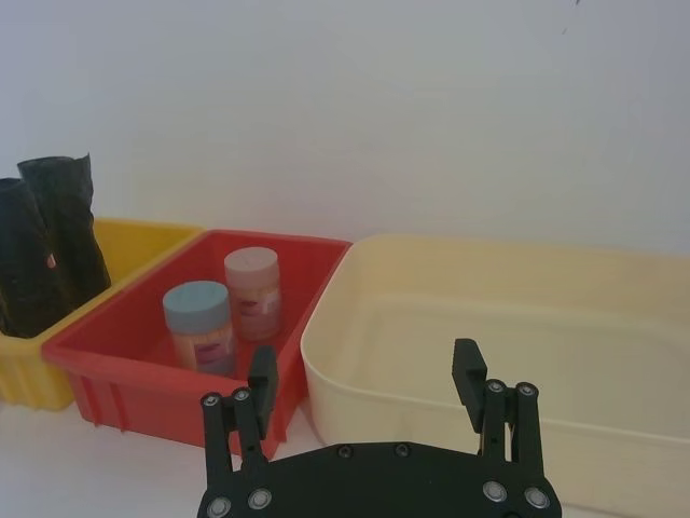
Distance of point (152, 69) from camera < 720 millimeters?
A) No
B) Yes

B

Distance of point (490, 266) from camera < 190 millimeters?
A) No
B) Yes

A

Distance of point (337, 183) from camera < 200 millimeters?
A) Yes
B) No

B

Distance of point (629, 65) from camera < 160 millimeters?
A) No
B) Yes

A

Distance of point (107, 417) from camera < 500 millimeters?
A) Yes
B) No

A

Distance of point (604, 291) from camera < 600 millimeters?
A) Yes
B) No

A

